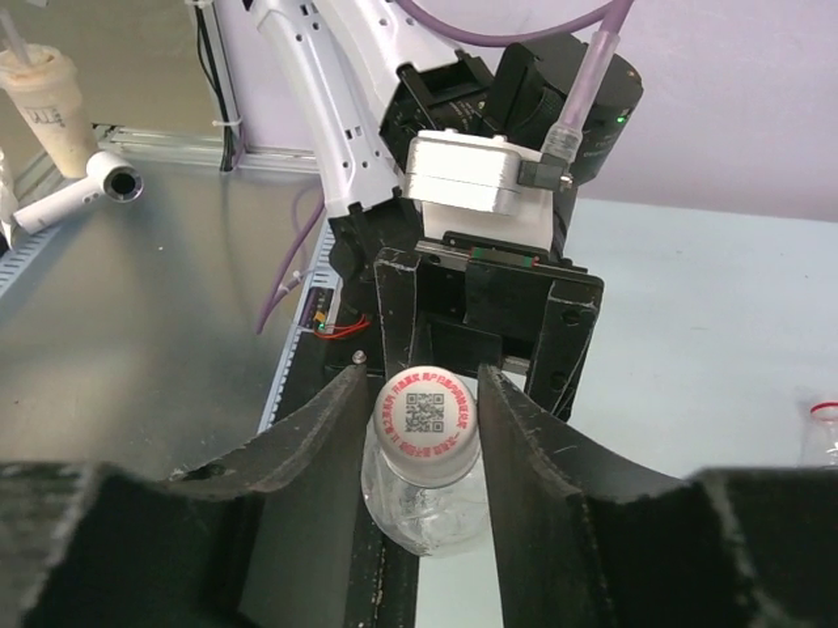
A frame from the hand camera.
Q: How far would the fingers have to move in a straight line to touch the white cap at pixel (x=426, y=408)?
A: approximately 11mm
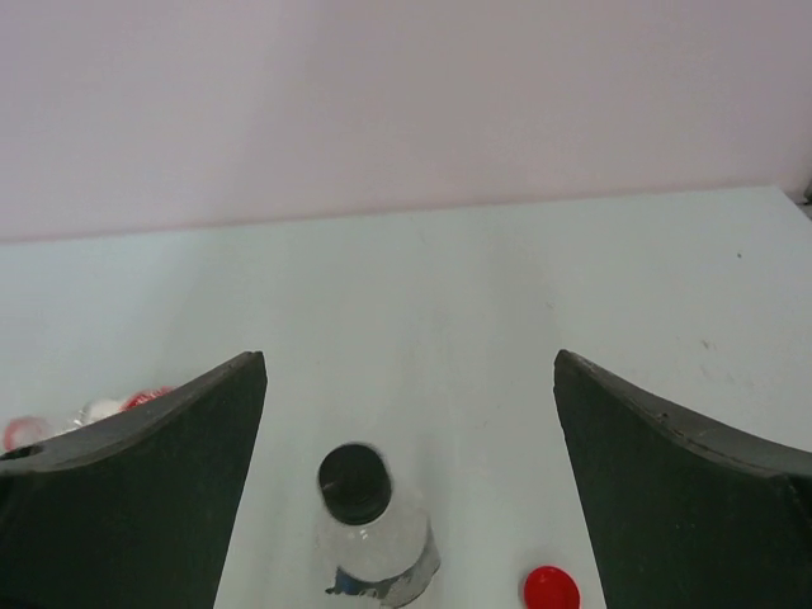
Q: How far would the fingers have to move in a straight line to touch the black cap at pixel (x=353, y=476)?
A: approximately 77mm
